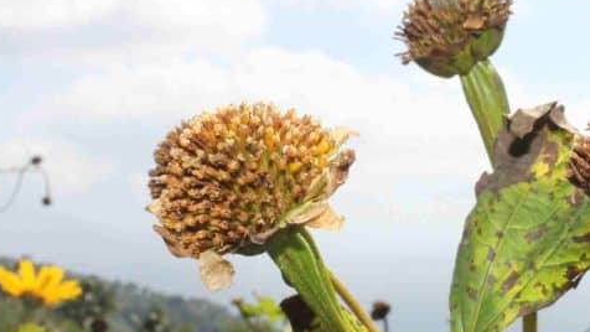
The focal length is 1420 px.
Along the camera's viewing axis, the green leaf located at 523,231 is 25.3 centimetres out.
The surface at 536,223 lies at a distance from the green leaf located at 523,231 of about 0.3 centimetres.
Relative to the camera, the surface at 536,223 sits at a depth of 25.3 centimetres.
